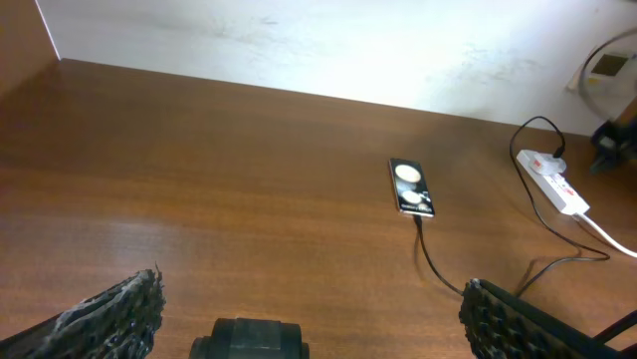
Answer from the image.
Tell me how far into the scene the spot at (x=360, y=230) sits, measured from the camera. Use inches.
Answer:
around 21.8 in
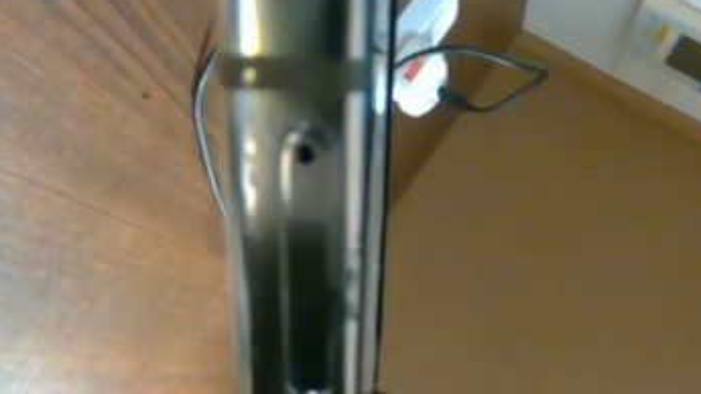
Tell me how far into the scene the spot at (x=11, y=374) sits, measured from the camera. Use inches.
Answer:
around 15.1 in
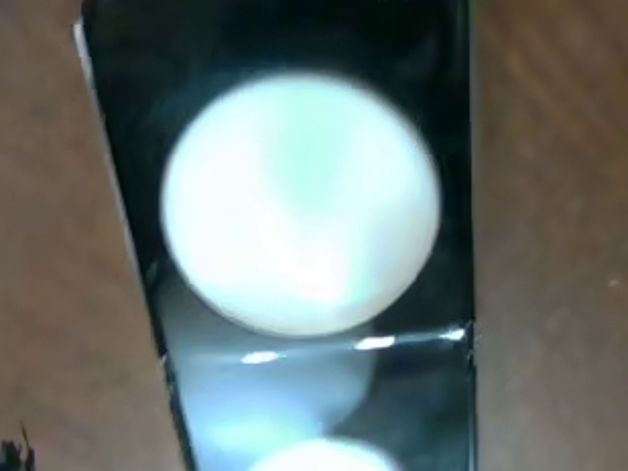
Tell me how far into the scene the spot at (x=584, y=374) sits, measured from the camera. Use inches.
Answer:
around 6.5 in
